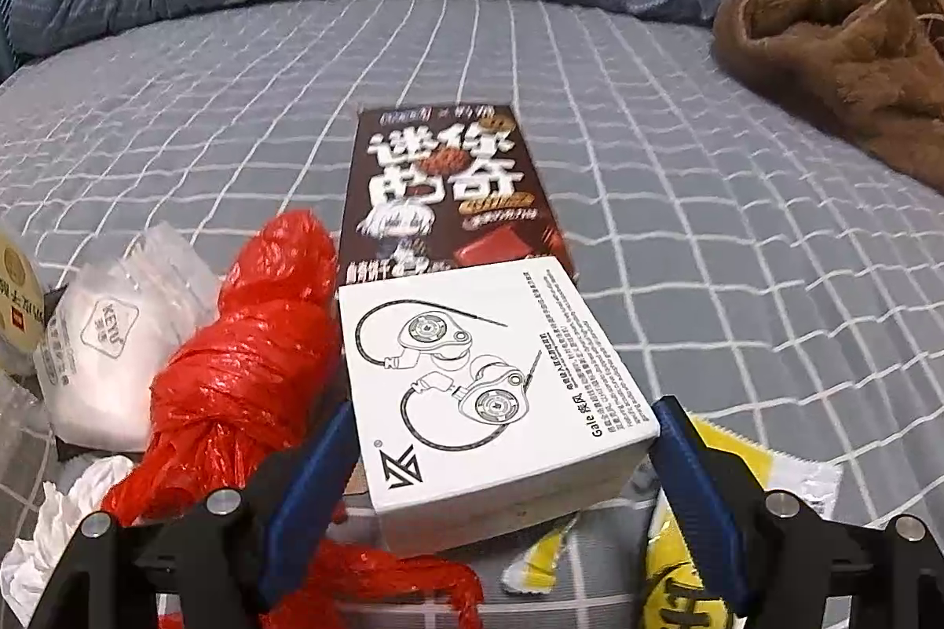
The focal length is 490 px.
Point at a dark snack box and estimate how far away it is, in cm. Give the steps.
Pixel: (450, 189)
Opposite edges: (346, 196), (543, 187)
Size in pixels = √((543 - 346)² + (196 - 187)²) = 197 px
Real size ≈ 8.8 cm
Depth = focal length · real size / size in pixels = 490 · 8.8 / 197 = 21.9 cm
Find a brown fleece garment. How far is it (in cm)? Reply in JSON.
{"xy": [866, 56], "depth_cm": 37.6}
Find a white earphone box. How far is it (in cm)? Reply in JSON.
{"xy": [489, 385], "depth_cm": 11.4}
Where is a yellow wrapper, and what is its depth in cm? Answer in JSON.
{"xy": [693, 621], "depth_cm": 12.7}
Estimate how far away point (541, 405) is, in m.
0.110
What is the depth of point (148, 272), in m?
0.174
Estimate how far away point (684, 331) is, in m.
0.225
